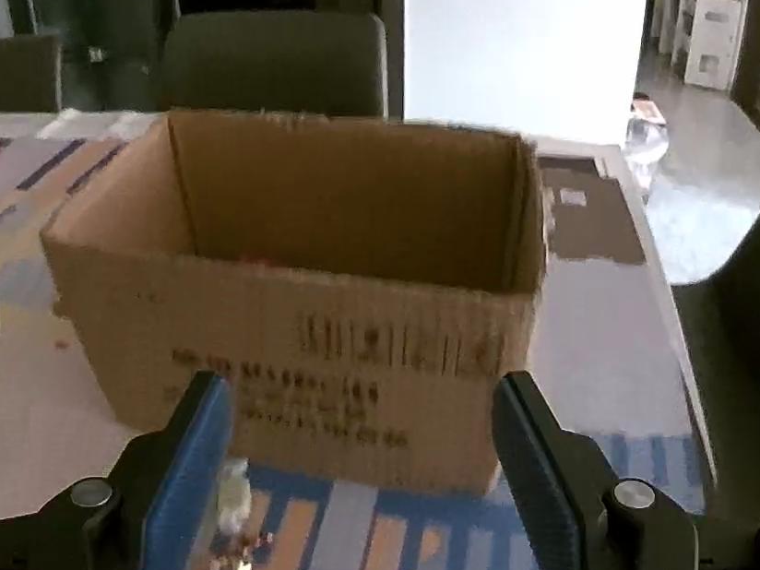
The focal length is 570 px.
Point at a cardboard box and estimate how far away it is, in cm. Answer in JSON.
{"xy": [391, 308], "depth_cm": 21.1}
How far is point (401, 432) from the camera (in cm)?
25.7
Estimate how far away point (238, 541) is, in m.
0.266
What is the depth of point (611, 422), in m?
0.321
